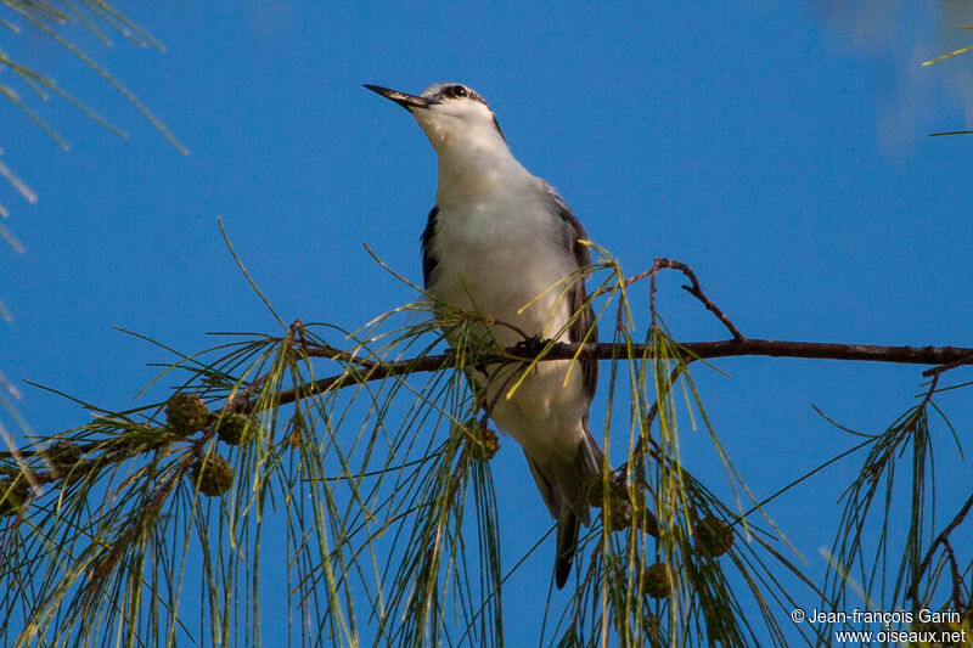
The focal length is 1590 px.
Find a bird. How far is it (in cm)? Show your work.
Pixel: (515, 291)
Edges: (449, 83), (562, 586)
Apparent span = √((562 - 449)² + (586 - 83)²) = 516 px
Physical span ≈ 17.0 cm
Distance = focal length · physical span / apparent span = 1590 · 17.0 / 516 = 52.4 cm
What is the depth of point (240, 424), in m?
0.345
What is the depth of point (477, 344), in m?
0.371
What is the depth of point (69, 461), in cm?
36.0
